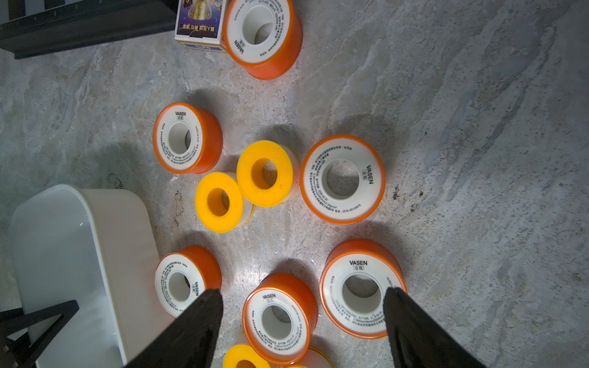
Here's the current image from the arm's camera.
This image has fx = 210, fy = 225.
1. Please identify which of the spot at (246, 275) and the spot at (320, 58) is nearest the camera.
The spot at (320, 58).
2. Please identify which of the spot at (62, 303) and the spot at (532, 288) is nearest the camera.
The spot at (532, 288).
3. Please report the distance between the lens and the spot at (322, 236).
20.0 centimeters.
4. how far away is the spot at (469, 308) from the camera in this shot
16.7 centimeters.
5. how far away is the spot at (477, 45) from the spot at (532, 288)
17.5 centimeters.
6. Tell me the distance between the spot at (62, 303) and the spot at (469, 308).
45.7 centimeters.
